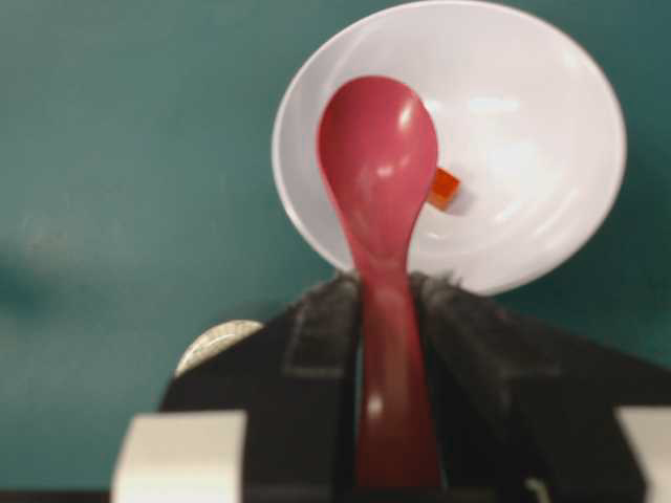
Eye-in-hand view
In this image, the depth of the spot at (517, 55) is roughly 13.3 in.
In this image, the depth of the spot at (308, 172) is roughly 12.9 in.
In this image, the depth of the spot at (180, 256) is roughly 14.5 in.
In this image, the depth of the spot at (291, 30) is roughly 16.4 in.
